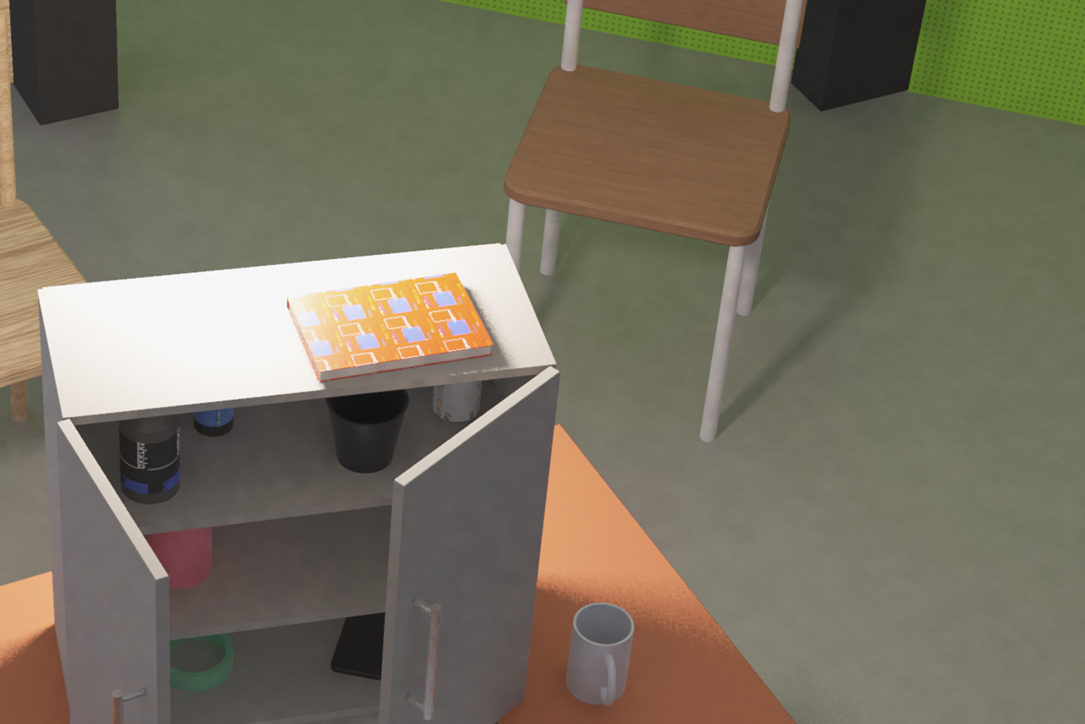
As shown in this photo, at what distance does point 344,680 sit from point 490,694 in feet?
0.61

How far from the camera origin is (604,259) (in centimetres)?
504.0

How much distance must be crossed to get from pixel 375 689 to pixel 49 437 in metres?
0.50

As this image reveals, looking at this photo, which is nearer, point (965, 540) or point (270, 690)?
point (270, 690)

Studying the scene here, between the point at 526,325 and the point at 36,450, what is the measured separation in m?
1.86

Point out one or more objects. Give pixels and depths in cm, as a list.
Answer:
- cup (367, 428): 282.3 cm
- book (388, 326): 279.7 cm

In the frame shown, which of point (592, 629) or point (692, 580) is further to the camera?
point (692, 580)

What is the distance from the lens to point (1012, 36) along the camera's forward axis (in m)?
5.45

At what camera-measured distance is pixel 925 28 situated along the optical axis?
18.004 ft

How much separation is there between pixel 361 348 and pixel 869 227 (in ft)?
8.46

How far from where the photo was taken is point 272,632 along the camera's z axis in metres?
3.14

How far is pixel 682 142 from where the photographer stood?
14.931 ft

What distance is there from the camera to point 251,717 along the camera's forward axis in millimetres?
3031

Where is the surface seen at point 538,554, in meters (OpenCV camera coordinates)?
(-0.004, 0.216, 2.950)

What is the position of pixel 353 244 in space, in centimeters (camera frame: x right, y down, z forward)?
(-36.0, -22.4, 501.2)

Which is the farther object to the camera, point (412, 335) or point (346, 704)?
point (346, 704)

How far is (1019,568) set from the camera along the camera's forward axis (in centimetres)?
446.1

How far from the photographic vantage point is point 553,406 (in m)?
2.81
